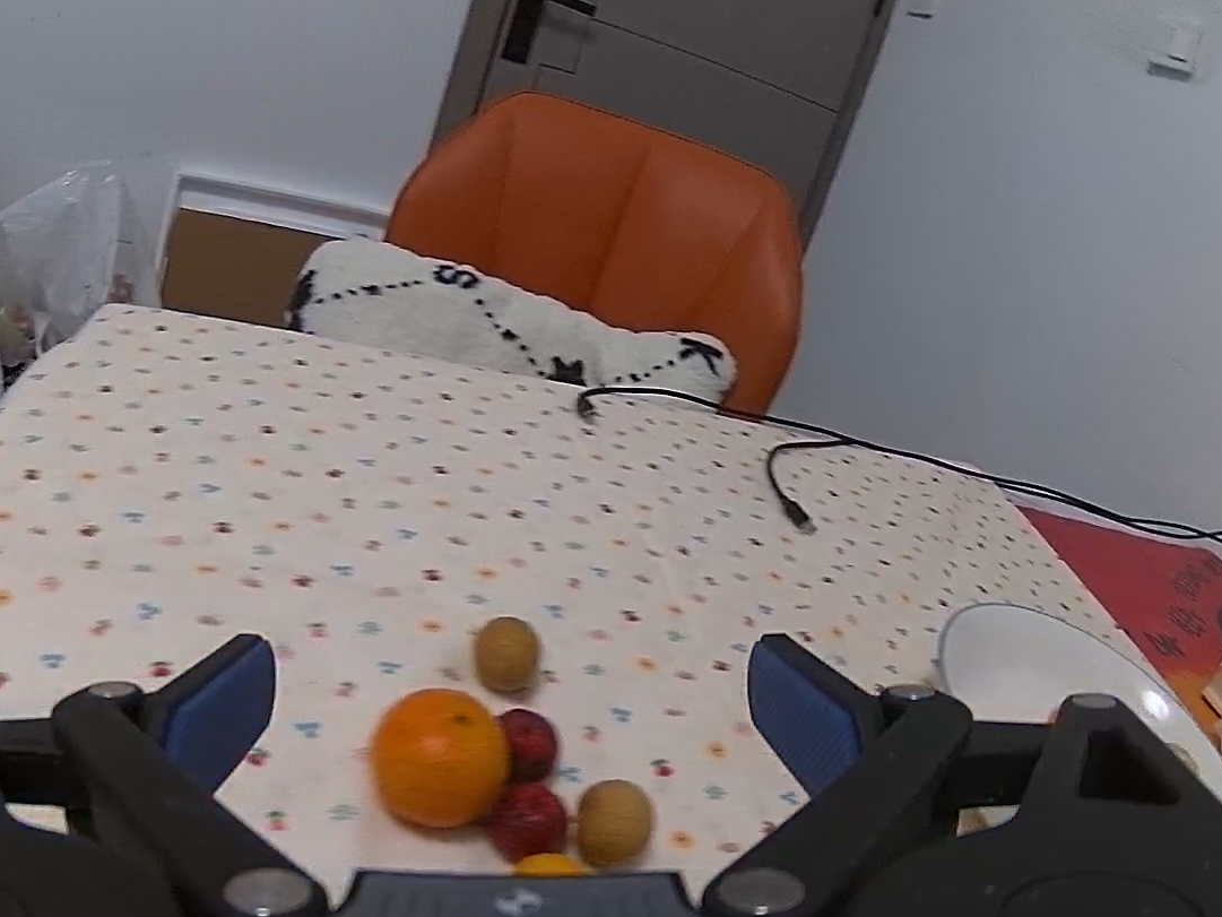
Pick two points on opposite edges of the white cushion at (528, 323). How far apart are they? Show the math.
Real span ≈ 47.3 cm
Edge pixels: (298, 279), (736, 364)
Span in pixels = sqrt((736 - 298)^2 + (364 - 279)^2) = 446 px
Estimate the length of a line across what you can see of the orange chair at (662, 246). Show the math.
Real span ≈ 45.3 cm
Edge pixels: (440, 140), (802, 314)
Span in pixels = sqrt((802 - 440)^2 + (314 - 140)^2) = 402 px
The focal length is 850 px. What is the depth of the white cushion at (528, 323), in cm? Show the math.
Depth = focal length * real span / span in pixels = 850 * 47.3 / 446 = 90.1 cm
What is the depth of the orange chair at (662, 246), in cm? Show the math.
Depth = focal length * real span / span in pixels = 850 * 45.3 / 402 = 95.8 cm
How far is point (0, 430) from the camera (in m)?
0.332
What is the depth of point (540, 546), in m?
0.389
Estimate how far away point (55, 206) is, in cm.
130.0
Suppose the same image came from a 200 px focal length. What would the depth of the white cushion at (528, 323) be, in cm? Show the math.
Depth = focal length * real span / span in pixels = 200 * 47.3 / 446 = 21.2 cm
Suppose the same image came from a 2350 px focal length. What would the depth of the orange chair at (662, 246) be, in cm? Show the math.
Depth = focal length * real span / span in pixels = 2350 * 45.3 / 402 = 264.8 cm
